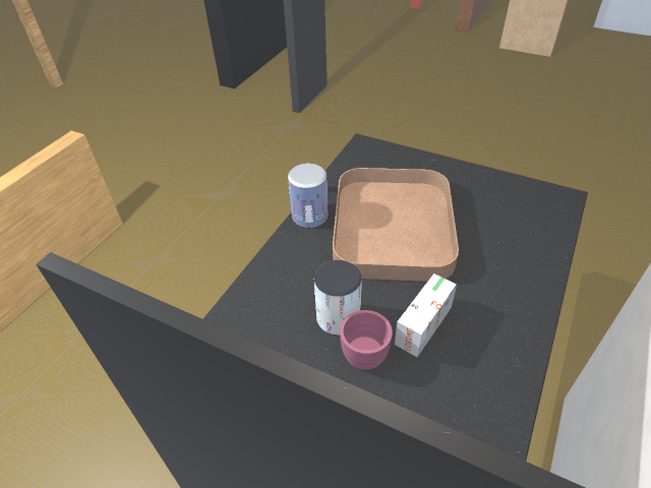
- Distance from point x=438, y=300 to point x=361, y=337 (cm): 14
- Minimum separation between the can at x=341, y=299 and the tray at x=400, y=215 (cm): 6
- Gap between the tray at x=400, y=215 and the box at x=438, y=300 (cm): 4
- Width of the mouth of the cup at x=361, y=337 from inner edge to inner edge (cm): 7
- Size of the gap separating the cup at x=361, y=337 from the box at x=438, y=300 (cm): 1
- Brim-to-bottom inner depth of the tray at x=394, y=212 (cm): 4
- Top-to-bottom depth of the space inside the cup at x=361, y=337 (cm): 6
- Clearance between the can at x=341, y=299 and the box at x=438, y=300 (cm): 7
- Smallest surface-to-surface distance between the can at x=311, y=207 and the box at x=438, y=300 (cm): 27
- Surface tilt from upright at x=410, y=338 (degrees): 0
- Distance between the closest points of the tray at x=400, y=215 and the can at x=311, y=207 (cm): 2
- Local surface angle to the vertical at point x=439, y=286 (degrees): 90
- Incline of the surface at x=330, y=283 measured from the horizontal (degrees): 0
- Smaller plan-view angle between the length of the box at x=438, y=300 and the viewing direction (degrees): 38
